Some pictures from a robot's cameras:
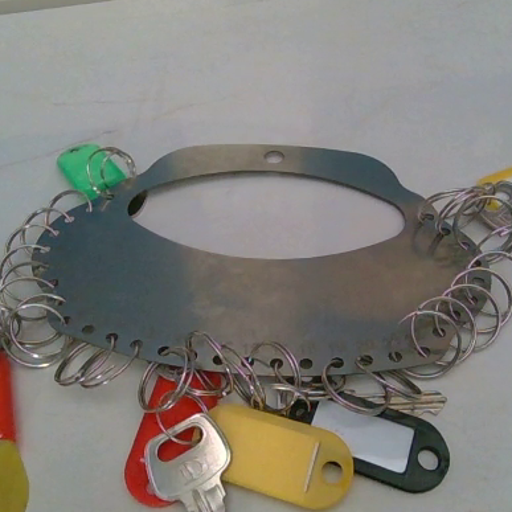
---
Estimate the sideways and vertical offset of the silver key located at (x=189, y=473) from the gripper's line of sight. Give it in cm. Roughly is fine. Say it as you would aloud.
Left: three centimetres, down: five centimetres
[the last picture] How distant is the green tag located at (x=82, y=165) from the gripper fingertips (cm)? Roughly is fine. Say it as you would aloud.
Nineteen centimetres
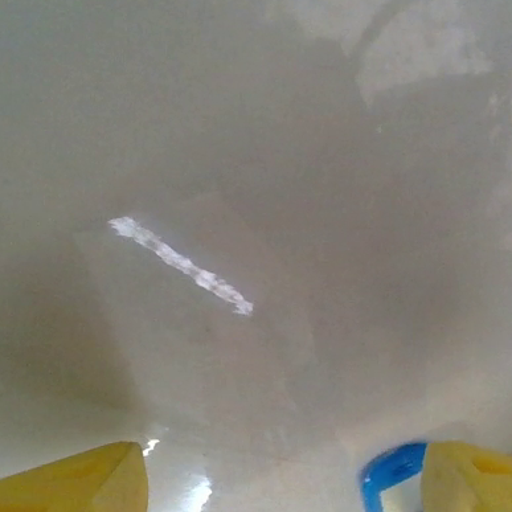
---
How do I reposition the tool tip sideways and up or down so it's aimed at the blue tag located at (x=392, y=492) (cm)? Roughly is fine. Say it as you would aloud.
Right: three centimetres, down: four centimetres
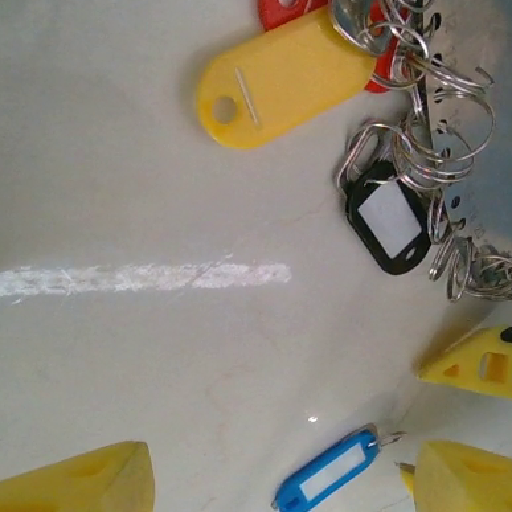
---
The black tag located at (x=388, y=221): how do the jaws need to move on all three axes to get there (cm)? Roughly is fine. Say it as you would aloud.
Right: three centimetres, up: two centimetres, forward: eight centimetres
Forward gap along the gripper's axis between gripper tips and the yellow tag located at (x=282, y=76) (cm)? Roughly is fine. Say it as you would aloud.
Six centimetres
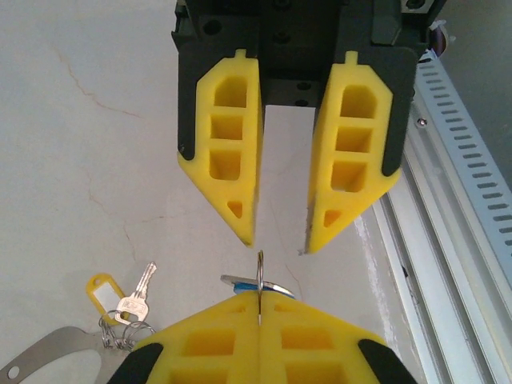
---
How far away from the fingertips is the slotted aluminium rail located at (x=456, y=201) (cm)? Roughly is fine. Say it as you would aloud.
Twenty-six centimetres
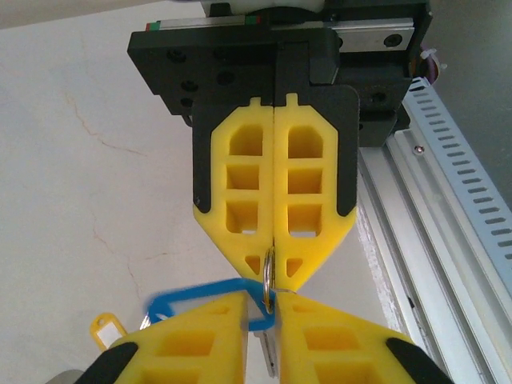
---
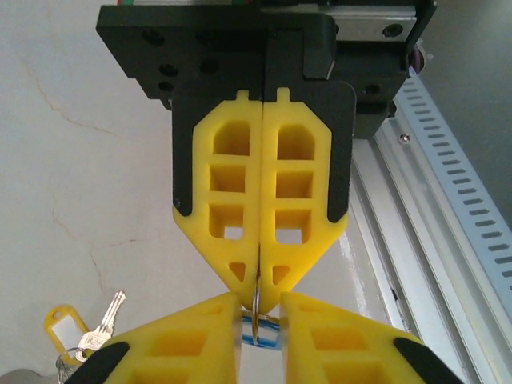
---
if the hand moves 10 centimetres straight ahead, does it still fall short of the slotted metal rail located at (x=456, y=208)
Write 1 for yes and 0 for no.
1
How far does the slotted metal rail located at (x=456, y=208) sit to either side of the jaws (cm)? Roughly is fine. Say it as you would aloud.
Right: eighteen centimetres
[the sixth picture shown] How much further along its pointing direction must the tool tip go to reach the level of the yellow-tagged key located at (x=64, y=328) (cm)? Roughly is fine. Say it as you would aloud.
Ten centimetres
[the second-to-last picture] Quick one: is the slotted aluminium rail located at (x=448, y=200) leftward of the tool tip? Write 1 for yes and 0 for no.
0
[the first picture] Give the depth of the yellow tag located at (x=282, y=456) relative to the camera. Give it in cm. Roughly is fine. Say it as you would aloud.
Fifteen centimetres
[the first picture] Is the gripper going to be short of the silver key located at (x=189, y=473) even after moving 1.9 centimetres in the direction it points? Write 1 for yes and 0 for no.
1
